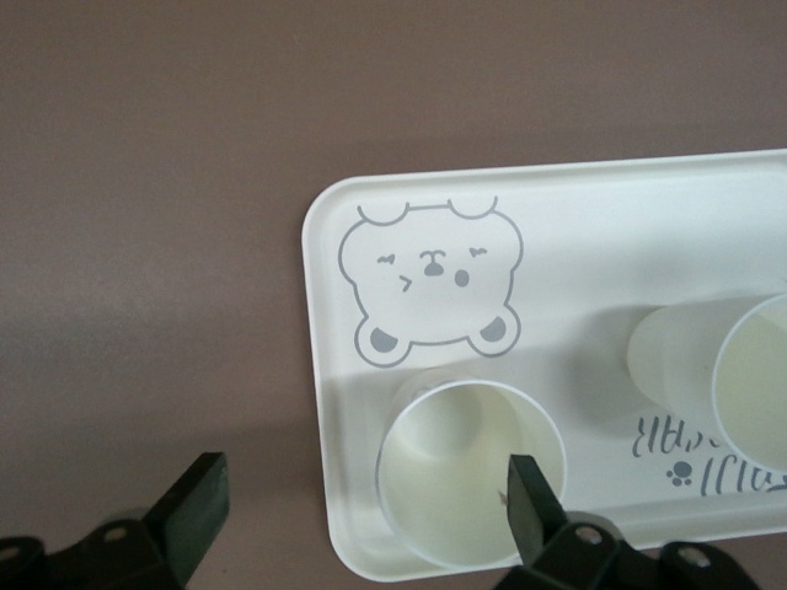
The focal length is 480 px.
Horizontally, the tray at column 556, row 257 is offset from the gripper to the right.
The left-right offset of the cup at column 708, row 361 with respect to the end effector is 14.0 cm right.
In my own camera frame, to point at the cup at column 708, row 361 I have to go up.
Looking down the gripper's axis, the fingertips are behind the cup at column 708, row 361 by 3.7 cm.
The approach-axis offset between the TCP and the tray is 11.5 cm.
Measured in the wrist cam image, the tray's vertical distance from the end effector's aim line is 7.7 cm up.
